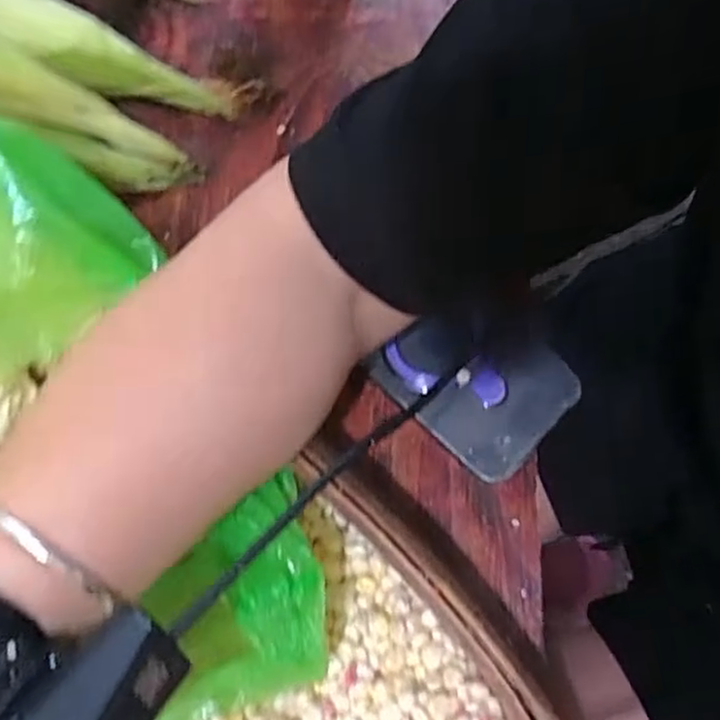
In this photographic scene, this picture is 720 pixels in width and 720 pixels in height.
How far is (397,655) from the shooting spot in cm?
33.3

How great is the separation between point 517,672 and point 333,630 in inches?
3.67

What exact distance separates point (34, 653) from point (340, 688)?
15.0 centimetres

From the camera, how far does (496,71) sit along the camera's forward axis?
285 millimetres

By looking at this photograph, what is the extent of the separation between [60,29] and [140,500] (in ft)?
0.997

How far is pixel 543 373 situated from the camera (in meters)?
0.370

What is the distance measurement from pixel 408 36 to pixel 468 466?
285mm

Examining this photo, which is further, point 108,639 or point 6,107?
point 6,107

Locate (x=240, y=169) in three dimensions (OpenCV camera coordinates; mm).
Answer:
(-72, -117, 436)

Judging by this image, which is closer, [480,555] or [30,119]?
[480,555]

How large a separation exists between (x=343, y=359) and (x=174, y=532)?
92 mm

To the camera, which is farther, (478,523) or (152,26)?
(152,26)

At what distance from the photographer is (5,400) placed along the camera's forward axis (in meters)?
0.285

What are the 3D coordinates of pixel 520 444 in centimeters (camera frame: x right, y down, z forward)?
(8.7, 4.6, 36.5)

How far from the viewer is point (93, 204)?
29.9 centimetres

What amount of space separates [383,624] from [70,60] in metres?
0.351

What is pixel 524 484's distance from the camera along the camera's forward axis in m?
0.370

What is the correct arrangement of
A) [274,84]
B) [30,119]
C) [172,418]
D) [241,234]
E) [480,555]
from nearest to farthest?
[172,418] < [241,234] < [480,555] < [30,119] < [274,84]

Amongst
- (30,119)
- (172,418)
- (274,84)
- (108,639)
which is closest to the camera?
(108,639)

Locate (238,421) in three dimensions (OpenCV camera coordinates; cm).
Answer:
(-4.3, 2.2, 25.7)

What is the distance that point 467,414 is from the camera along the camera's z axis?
0.371 meters

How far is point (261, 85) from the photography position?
1.403 ft

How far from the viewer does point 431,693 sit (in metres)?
0.323
